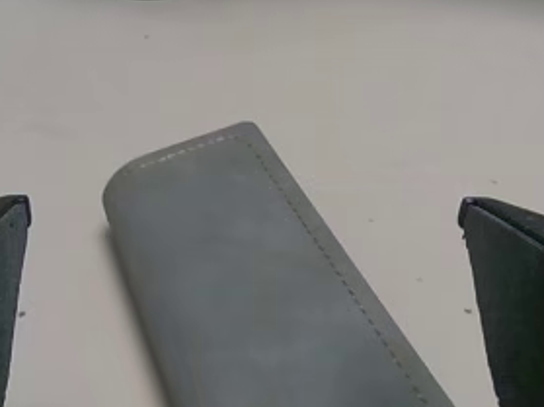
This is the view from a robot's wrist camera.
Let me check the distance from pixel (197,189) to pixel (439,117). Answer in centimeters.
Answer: 11.6cm
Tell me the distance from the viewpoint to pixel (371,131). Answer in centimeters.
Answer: 29.9cm
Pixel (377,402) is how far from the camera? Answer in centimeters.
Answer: 17.6cm
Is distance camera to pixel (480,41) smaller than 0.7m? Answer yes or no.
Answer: Yes
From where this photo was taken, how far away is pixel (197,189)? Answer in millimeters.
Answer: 233mm
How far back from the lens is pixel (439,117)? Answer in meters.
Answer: 0.303m
